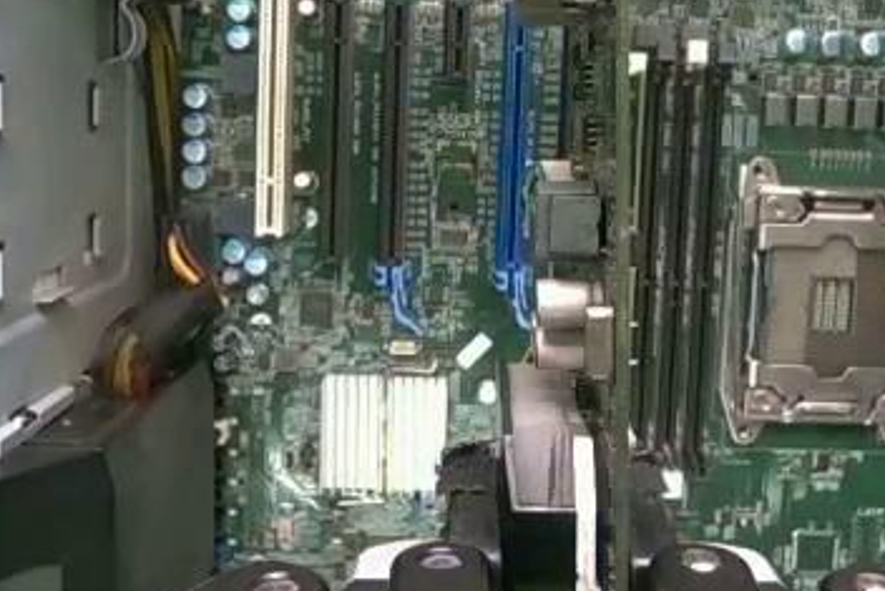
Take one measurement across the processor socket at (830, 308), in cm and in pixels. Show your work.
True span ~ 8.4 cm
Endpoints: (828, 423), (833, 189)
Apparent span = sqrt((833 - 828)**2 + (423 - 189)**2) = 234 px
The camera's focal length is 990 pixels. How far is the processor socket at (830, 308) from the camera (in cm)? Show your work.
Depth = focal length * true span / apparent span = 990 * 8.4 / 234 = 35.5 cm
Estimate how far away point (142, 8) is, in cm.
30.3
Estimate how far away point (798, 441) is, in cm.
35.6
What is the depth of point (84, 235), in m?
0.28
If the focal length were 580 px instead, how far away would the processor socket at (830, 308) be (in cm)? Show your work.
Depth = focal length * true span / apparent span = 580 * 8.4 / 234 = 20.8 cm
